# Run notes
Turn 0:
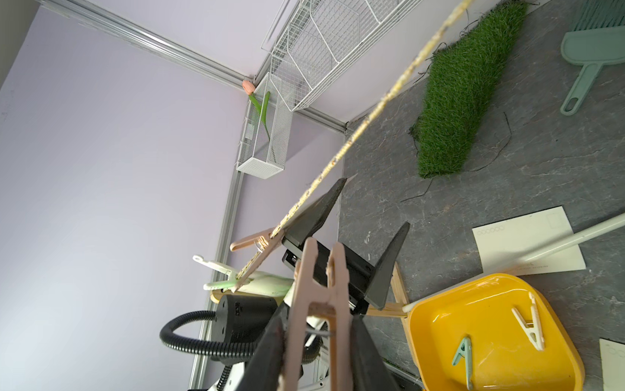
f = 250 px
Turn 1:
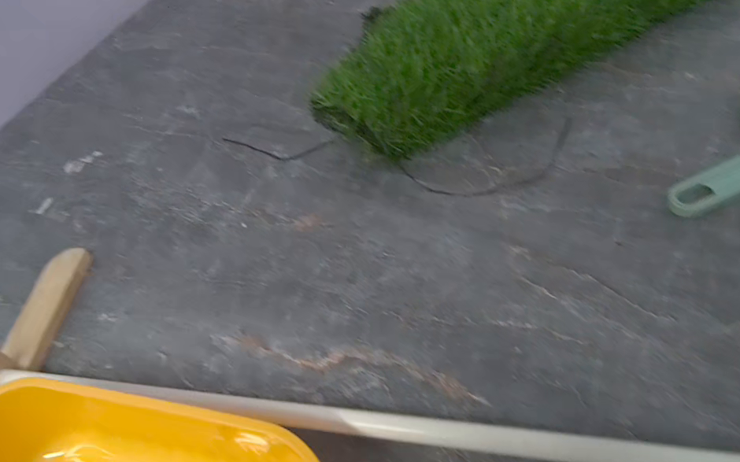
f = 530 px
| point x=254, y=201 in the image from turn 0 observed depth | 82.9 cm. |
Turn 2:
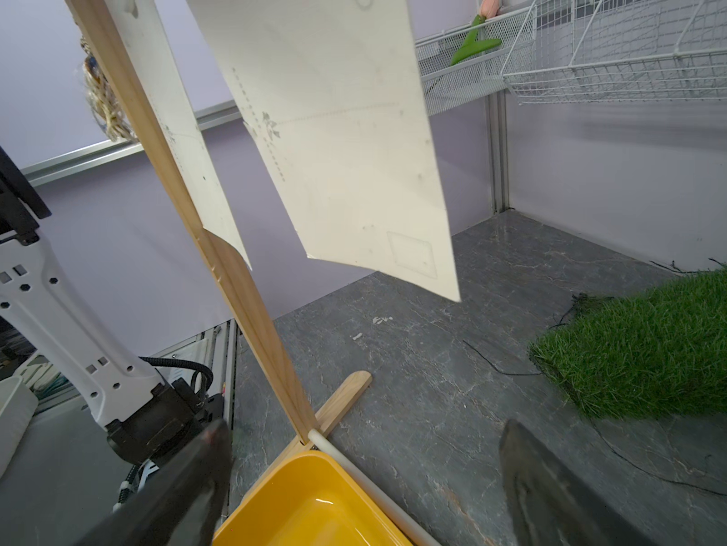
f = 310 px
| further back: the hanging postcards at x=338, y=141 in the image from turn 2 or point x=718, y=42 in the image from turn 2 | Point x=718, y=42 in the image from turn 2. |
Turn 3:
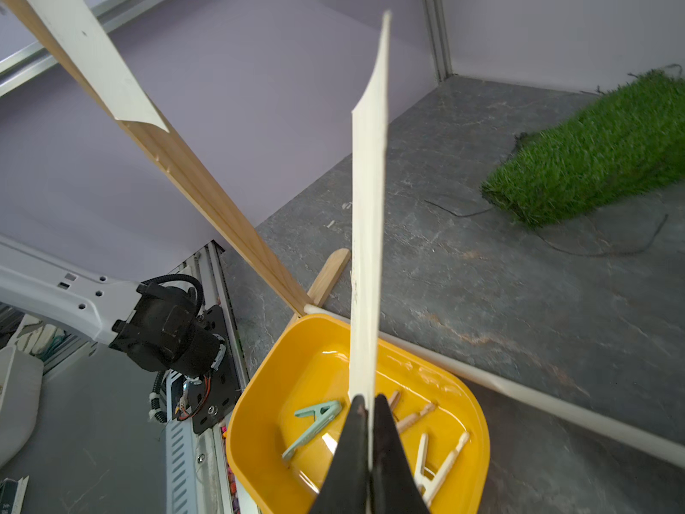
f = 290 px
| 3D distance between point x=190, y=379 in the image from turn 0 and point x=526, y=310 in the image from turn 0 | 77.3 cm. |
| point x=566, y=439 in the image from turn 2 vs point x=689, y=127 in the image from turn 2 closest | Point x=566, y=439 in the image from turn 2. |
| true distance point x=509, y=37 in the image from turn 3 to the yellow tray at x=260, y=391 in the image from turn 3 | 72.1 cm. |
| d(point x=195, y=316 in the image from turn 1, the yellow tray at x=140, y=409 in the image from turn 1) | 10.8 cm. |
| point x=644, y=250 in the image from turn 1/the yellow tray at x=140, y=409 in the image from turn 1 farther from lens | Point x=644, y=250 in the image from turn 1. |
